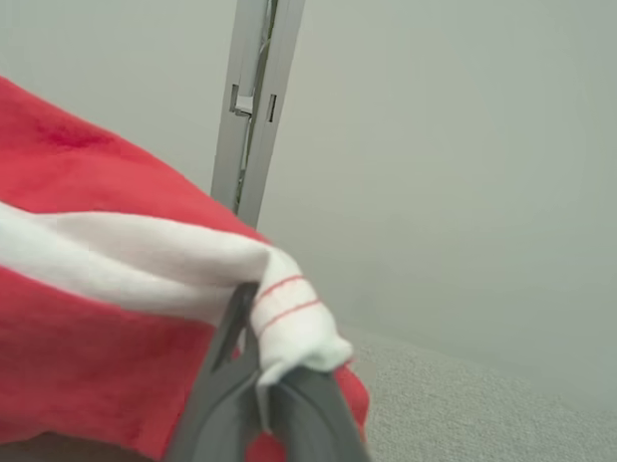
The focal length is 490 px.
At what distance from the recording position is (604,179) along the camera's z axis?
25.34 inches

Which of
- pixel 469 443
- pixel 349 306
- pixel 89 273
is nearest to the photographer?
pixel 89 273

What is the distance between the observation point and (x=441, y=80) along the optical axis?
0.624 m

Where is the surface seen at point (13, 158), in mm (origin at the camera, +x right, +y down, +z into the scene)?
(-80, -20, 127)

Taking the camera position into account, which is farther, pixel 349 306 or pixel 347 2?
pixel 349 306

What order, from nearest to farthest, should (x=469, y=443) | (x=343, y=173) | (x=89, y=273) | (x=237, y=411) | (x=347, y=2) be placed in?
(x=237, y=411) → (x=89, y=273) → (x=469, y=443) → (x=347, y=2) → (x=343, y=173)

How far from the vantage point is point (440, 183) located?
0.667 metres

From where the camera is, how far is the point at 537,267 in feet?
2.263

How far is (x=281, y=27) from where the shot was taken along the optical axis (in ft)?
2.043

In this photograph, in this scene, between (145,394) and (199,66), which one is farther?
(199,66)

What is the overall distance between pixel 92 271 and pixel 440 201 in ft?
2.015

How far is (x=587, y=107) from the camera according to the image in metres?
0.617

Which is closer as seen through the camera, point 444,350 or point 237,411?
point 237,411

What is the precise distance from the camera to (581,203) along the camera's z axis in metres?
0.656

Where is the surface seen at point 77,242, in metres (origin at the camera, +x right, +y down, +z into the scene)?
(-0.052, 0.003, 0.107)

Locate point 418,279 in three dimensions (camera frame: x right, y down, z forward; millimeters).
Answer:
(153, 70, 716)

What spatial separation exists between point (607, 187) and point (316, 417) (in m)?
0.686

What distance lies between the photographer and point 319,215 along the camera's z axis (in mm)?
700

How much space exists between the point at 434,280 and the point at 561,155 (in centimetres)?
21.9

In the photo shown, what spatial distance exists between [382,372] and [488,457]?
9.1 cm

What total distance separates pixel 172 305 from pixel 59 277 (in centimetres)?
2.6

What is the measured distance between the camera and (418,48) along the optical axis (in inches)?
24.22
